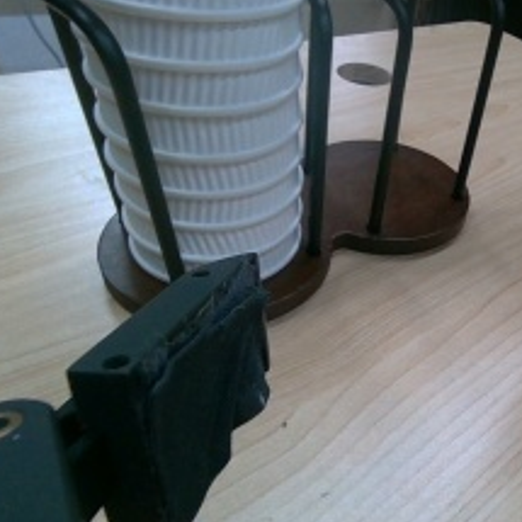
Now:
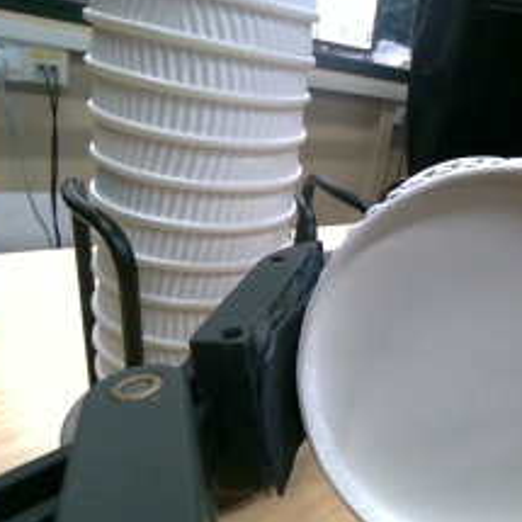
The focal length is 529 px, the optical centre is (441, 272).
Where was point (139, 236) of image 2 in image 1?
[125, 28]
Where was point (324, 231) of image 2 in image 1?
[344, 43]
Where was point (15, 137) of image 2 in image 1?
out of view
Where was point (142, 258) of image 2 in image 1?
[133, 56]
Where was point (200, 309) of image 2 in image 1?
[209, 118]
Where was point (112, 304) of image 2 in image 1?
[113, 114]
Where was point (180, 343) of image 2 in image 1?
[197, 157]
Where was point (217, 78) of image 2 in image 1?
out of view
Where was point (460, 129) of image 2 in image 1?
out of view
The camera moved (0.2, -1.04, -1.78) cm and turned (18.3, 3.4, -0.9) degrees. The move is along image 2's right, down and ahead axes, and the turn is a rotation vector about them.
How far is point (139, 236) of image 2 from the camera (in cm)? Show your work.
Same point in image 1: (125, 28)
Lens distortion: small
With the camera's turn undone = (125, 28) rotated by (-18.3, -3.4, 0.9) degrees = (114, 202)
Shift in y = 202 - 236 = -34 px
Pixels from centre = 202 - 272 = -70 px
Depth = (focal length × move down - pixels from centre × move ahead) / shift = (529 × (-1.04) - (-70) × (-1.78)) / (-34) = (-550.16 - 124.6) / (-34) = -674.76 / (-34) = 19.8 cm
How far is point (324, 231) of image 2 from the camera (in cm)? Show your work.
Same point in image 1: (344, 43)
Lens distortion: small
With the camera's turn undone = (344, 43) rotated by (-18.3, -3.4, 0.9) degrees = (322, 222)
Shift in y = 222 - 231 = -9 px, too small to triangulate
Estimated depth ≈ 58.1 cm
